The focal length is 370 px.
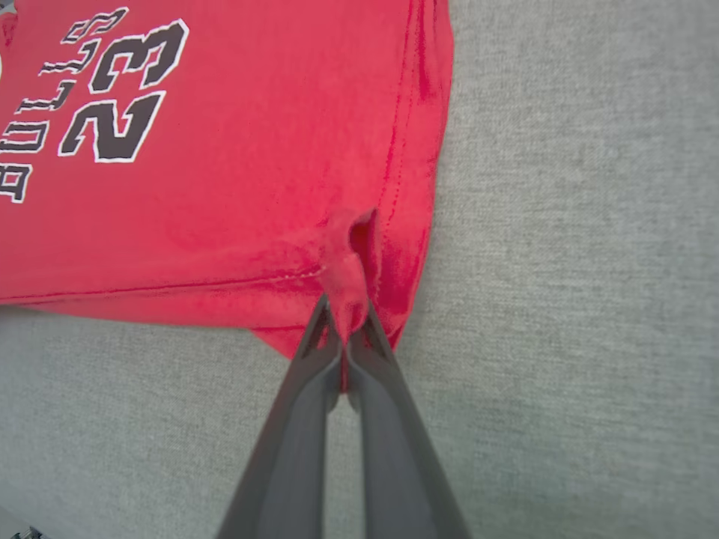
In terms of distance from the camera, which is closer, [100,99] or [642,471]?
[642,471]

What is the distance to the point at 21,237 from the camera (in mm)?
183

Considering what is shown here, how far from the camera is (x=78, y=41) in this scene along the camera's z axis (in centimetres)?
23.6

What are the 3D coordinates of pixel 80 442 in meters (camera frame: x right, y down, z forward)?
(-0.143, 0.089, 0.174)

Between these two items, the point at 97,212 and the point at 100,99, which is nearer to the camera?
the point at 97,212

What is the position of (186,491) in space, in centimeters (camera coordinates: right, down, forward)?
(-7.4, 9.5, 15.0)

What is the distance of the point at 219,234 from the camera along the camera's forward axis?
149mm

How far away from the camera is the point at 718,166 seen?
11.2 centimetres

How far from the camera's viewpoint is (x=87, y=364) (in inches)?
6.97

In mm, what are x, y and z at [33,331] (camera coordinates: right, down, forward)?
(-190, 36, 195)

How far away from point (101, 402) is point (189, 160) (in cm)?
12.7

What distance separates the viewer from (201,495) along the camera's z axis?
0.485 feet

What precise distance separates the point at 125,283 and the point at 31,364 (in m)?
0.111

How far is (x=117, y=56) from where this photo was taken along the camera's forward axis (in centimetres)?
21.0

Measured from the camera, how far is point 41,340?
0.192 meters

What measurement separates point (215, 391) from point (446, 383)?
0.094 meters

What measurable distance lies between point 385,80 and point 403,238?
0.217 feet

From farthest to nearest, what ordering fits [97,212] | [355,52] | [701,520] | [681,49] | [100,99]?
[100,99] → [97,212] → [355,52] → [681,49] → [701,520]

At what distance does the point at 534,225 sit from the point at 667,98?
0.189 ft

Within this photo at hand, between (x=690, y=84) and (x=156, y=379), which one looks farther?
(x=156, y=379)

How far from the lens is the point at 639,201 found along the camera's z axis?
117 millimetres

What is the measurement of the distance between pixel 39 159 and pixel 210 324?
0.557 feet

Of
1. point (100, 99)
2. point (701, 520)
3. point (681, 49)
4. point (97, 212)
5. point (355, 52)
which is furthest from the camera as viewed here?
point (100, 99)
